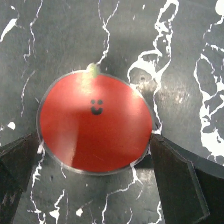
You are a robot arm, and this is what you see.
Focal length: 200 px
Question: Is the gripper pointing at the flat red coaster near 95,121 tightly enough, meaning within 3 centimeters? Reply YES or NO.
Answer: YES

